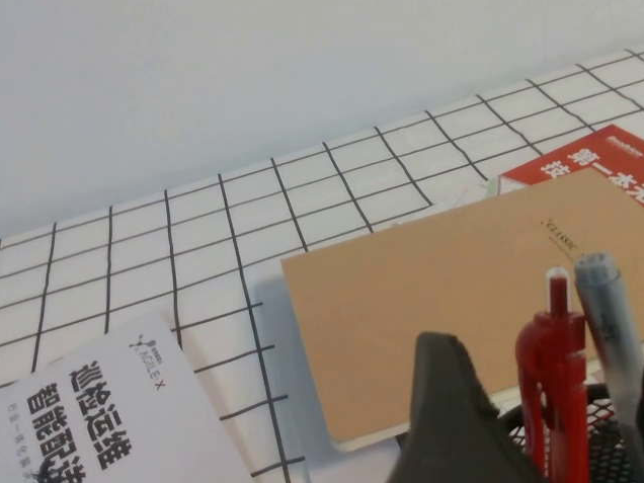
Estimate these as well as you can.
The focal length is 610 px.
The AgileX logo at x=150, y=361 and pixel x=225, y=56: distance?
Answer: Roughly 242 millimetres in a straight line.
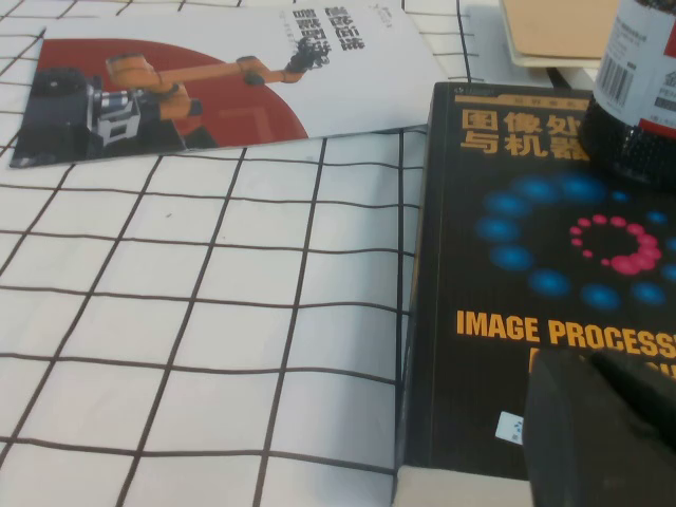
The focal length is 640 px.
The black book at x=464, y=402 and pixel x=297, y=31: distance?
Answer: Roughly 377 millimetres in a straight line.
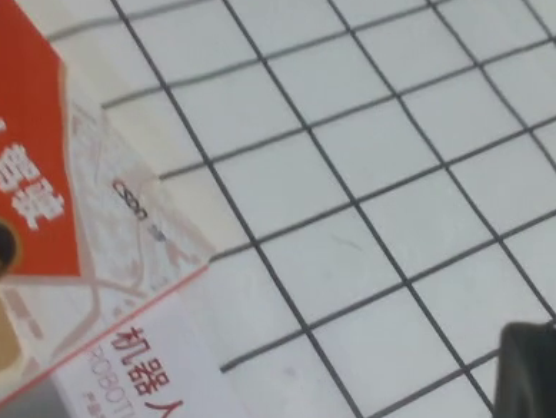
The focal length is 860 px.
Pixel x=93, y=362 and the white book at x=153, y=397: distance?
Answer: Roughly 23 millimetres in a straight line.
